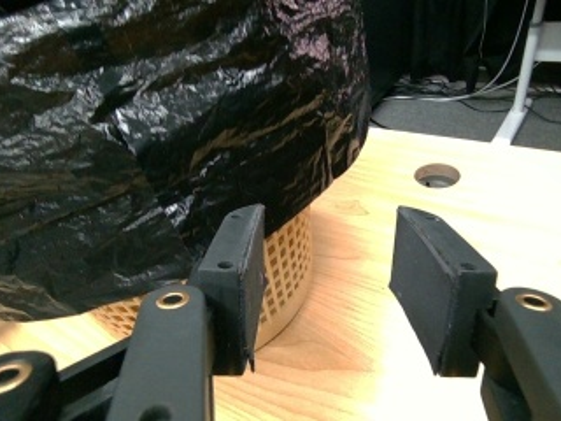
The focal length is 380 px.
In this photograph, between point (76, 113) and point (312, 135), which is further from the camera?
point (312, 135)

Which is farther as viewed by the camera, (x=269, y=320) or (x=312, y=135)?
(x=269, y=320)

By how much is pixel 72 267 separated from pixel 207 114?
78 millimetres

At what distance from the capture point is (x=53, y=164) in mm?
124

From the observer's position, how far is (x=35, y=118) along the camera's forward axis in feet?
0.389

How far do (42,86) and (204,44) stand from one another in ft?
0.165

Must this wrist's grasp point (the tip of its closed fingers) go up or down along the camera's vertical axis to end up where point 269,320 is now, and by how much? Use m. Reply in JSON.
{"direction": "down", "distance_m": 0.075}

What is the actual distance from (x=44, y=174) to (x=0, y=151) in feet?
0.044

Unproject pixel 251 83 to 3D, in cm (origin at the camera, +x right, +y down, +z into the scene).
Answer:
(-1.0, -4.6, 13.7)

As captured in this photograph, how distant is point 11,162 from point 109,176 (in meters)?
0.029

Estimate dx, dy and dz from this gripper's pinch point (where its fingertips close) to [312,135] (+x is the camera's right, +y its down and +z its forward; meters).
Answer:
(0.000, -0.038, 0.050)

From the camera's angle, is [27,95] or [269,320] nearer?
[27,95]

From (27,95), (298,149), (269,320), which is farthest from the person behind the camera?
(269,320)

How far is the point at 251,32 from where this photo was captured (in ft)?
0.438

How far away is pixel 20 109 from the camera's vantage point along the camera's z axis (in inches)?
4.61

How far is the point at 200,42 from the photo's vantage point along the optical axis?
127 mm

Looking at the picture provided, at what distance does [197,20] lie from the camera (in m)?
0.124

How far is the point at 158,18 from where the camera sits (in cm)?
11.9

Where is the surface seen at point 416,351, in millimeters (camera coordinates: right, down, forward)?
(99, 103, 273)

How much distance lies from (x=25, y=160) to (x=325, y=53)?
0.116 m

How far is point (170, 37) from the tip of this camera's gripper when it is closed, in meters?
0.079

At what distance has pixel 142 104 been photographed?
0.123 meters

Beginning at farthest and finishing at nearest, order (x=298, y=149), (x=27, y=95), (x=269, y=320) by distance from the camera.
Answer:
(x=269, y=320)
(x=298, y=149)
(x=27, y=95)

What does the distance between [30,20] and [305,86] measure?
9.1cm

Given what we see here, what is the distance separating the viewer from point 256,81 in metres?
0.138

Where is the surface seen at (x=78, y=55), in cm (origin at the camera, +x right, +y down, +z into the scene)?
(-6.0, -4.6, 11.5)
